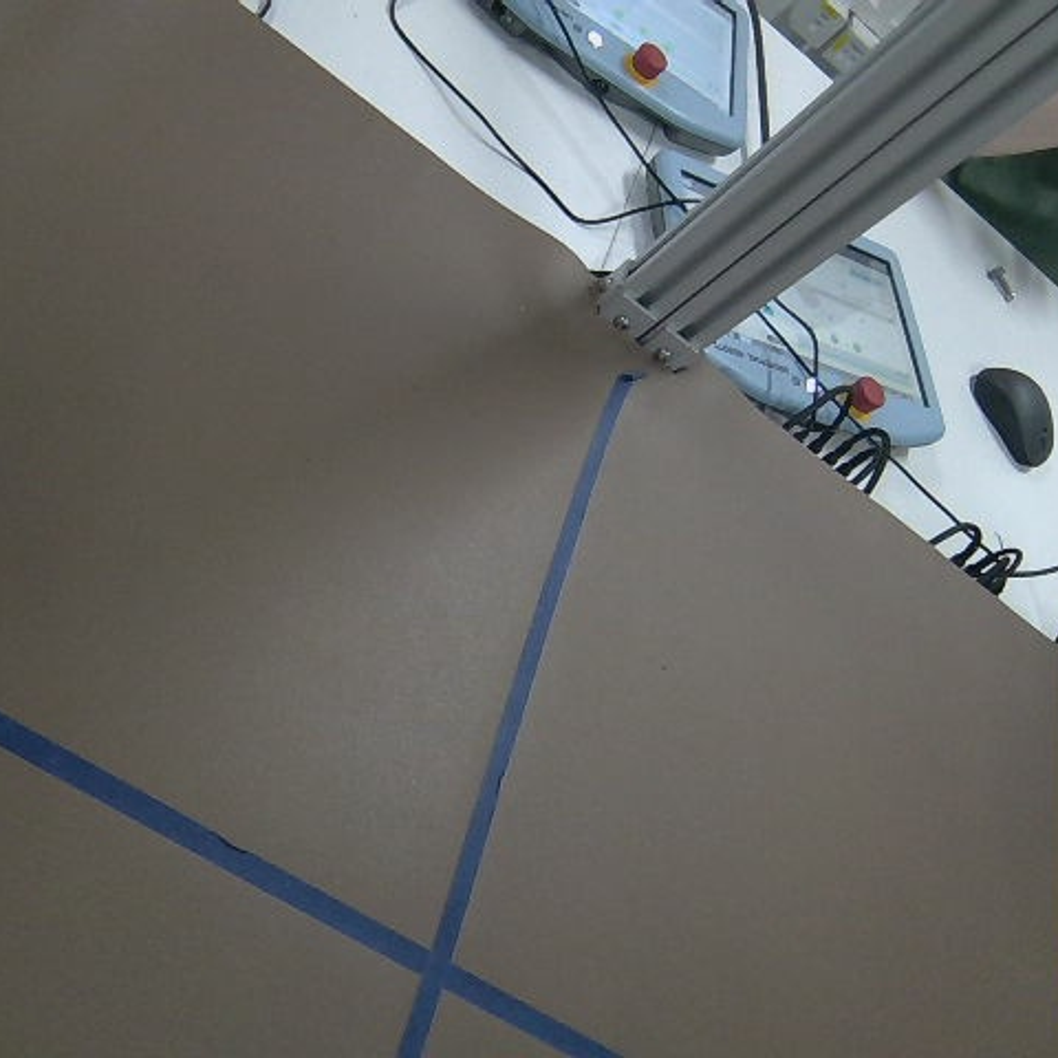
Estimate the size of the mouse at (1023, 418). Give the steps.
True size: about 10.1 cm
Edge pixels: (992, 369), (1048, 456)
Size in the image = sqrt((1048 - 992)^2 + (456 - 369)^2) = 103 px
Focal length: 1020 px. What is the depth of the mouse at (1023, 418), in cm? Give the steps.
Depth = focal length * true size / size in the image = 1020 * 10.1 / 103 = 100.0 cm
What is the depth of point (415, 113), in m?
0.76
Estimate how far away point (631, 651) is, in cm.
51.5
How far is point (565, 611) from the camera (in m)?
0.50
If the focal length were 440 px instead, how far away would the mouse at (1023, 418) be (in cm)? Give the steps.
Depth = focal length * true size / size in the image = 440 * 10.1 / 103 = 43.1 cm
